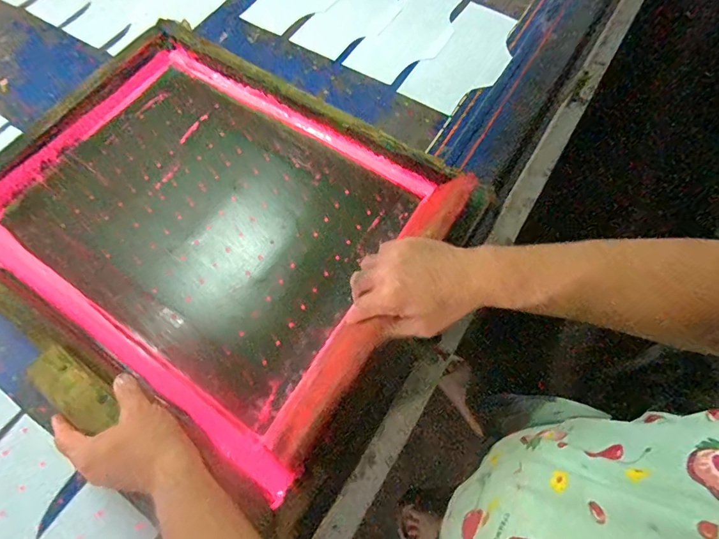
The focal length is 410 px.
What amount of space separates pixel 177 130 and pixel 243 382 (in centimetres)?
45.0

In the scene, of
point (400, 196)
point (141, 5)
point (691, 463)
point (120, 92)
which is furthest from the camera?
point (141, 5)

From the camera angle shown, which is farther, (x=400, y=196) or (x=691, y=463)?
(x=400, y=196)

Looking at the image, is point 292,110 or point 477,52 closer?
point 292,110

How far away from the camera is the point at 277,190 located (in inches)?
25.13

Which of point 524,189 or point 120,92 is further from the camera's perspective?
point 120,92

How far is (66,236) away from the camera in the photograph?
0.613 metres

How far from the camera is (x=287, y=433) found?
1.394 ft

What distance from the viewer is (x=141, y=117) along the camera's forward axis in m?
0.709

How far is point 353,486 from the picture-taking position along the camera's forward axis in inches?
18.80

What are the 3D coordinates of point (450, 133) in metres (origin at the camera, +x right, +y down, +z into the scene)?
(0.151, -0.227, 0.680)

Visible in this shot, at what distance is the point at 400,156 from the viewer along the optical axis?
0.627 metres

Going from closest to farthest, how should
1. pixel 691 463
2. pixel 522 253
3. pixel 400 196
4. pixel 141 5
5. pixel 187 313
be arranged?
1. pixel 691 463
2. pixel 522 253
3. pixel 187 313
4. pixel 400 196
5. pixel 141 5

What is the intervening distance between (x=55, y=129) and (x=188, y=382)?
1.647ft

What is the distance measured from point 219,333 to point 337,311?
0.159 m

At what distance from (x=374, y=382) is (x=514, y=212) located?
33.4cm

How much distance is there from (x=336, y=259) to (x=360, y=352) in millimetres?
180

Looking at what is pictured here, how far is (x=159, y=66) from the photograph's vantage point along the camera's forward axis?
0.742 metres

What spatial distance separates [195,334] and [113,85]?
1.621 ft

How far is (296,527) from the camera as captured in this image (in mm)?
437

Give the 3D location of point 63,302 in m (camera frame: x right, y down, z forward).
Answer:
(-0.403, 0.045, 0.557)

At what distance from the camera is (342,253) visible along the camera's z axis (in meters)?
0.592

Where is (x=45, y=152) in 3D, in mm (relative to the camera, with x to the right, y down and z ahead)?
(-511, -190, 666)
